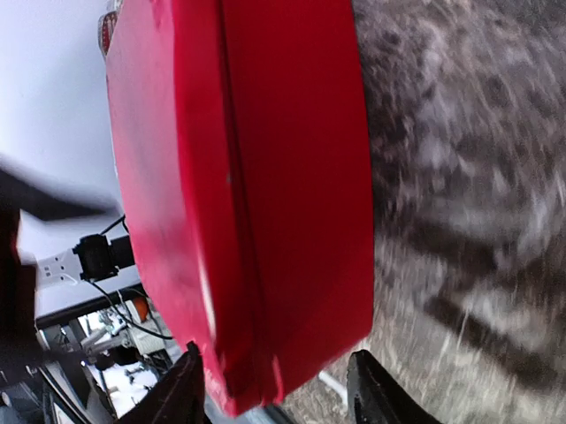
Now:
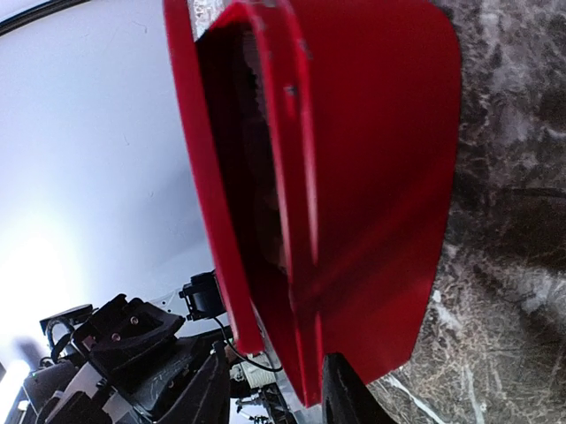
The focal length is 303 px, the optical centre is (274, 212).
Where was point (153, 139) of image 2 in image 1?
[49, 92]
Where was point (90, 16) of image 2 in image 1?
out of view
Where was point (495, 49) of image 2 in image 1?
[430, 85]
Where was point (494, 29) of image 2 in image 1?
[435, 68]
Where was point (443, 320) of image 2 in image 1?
hidden
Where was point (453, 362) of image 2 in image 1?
hidden
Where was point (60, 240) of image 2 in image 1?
out of view
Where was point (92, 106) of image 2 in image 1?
out of view
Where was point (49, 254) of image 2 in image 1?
out of view
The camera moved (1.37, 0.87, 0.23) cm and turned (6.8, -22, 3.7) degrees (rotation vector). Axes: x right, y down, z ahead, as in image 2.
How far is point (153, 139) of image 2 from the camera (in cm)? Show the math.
In image 1: (49, 92)
Lens distortion: too large to triangulate
Depth ≈ 68.5 cm
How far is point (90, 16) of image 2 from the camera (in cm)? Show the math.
In image 1: out of view, so can't triangulate
Depth ≈ 56.7 cm
